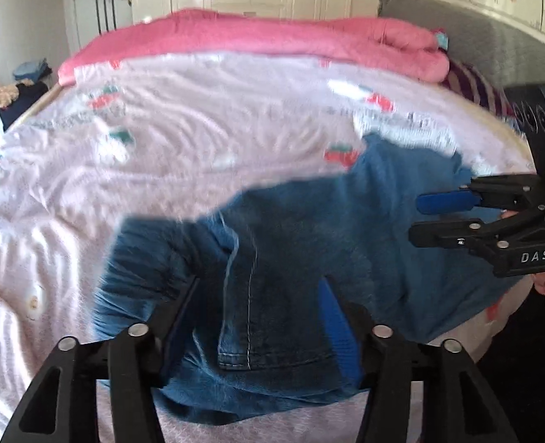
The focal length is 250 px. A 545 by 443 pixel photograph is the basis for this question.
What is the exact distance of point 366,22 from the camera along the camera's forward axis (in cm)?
88.2

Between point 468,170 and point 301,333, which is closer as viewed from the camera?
point 301,333

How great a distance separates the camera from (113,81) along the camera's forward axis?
0.489 m

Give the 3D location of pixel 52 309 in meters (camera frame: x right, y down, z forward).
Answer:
(-0.168, 0.069, 0.132)

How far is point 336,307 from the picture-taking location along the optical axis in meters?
0.091

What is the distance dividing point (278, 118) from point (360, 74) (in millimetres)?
415

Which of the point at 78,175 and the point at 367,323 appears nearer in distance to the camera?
the point at 367,323

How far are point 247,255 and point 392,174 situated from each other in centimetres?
18.3

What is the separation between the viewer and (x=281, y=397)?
10.0 cm

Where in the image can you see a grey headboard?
(466, 27)

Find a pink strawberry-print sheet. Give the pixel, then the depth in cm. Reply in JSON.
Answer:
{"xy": [177, 155], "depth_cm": 28.1}

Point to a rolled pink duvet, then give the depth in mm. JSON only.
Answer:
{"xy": [259, 40], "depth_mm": 609}

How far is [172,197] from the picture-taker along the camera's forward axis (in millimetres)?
231

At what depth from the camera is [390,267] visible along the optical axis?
0.592ft

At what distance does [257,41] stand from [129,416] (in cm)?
80.9

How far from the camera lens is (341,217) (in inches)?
7.69

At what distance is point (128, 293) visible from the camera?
106mm

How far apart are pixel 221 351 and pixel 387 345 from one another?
0.071 m

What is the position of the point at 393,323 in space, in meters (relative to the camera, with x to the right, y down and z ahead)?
(0.085, 0.070, 0.152)

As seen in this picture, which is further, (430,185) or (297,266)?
(430,185)
